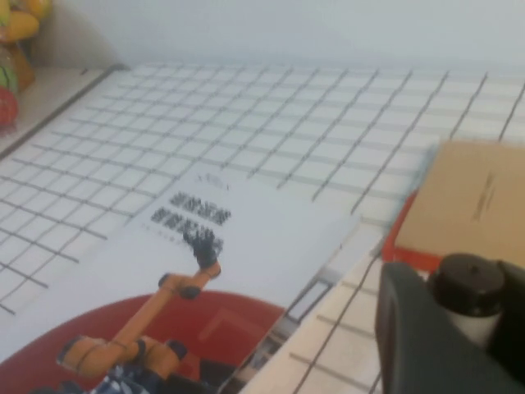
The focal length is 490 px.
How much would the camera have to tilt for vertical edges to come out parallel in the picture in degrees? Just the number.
36
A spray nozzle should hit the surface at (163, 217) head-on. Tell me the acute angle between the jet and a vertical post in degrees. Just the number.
0
